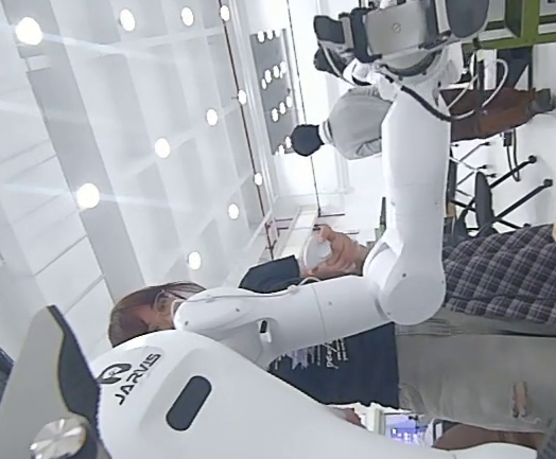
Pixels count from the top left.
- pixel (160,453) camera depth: 0.42 m
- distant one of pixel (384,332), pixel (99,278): pixel (99,278)
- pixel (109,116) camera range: 5.65 m
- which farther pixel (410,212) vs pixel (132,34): pixel (132,34)
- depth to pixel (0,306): 4.64 m
